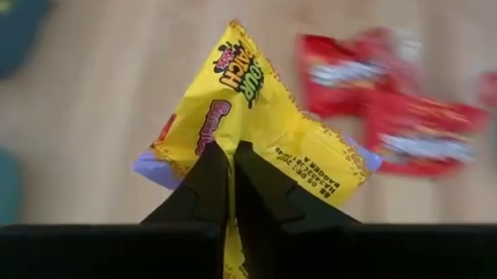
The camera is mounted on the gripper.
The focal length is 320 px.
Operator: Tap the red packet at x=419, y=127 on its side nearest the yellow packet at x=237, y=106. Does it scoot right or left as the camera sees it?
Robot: Right.
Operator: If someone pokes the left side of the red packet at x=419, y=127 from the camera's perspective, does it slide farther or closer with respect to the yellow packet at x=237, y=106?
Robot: Farther.
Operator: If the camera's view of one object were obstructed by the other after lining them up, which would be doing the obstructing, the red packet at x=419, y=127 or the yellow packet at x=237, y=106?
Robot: The yellow packet.
